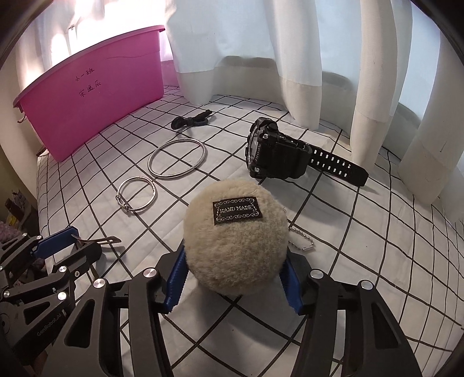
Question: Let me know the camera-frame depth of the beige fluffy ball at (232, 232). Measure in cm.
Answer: About 8.7 centimeters.

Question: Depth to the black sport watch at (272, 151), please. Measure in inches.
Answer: About 5.3 inches.

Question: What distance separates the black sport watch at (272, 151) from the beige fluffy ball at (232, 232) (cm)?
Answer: About 7.8 centimeters.

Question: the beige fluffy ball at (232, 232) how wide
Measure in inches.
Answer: About 2.2 inches.

